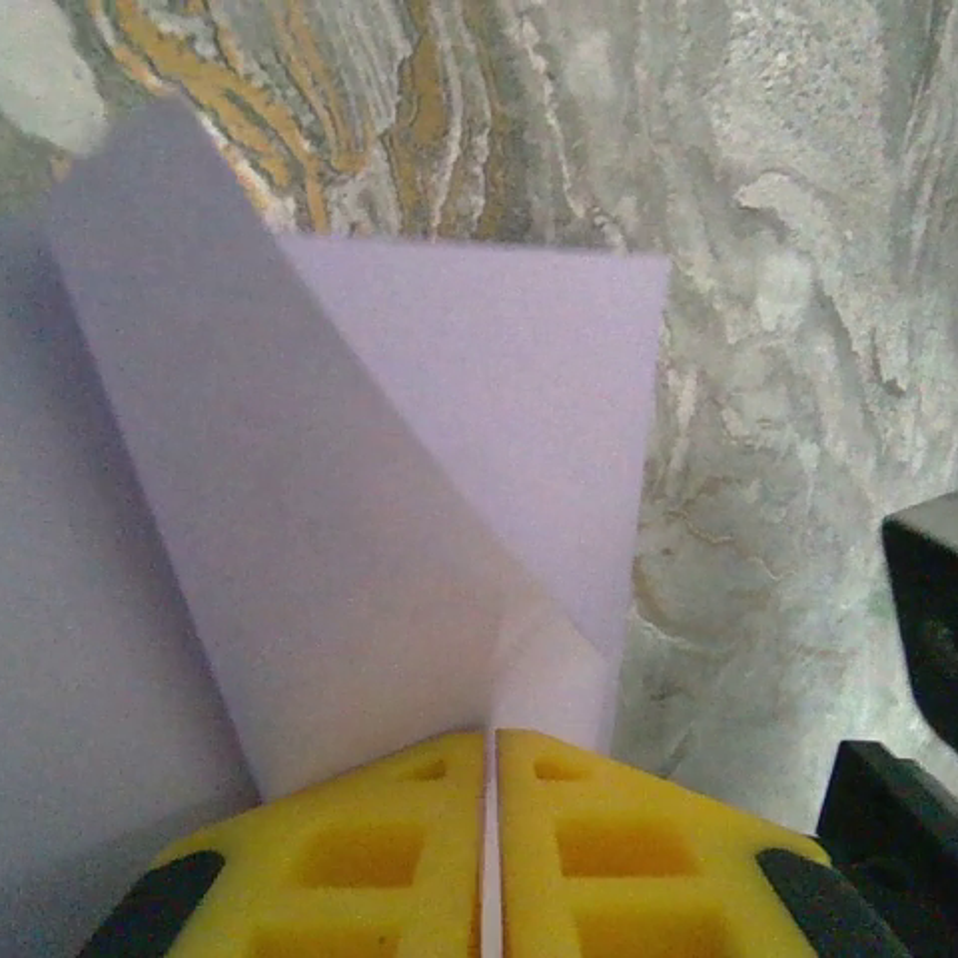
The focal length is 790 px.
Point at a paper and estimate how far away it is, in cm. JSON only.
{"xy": [384, 438], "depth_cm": 7.1}
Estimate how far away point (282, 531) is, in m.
0.067
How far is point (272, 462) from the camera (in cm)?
6.4
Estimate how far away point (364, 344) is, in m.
0.069
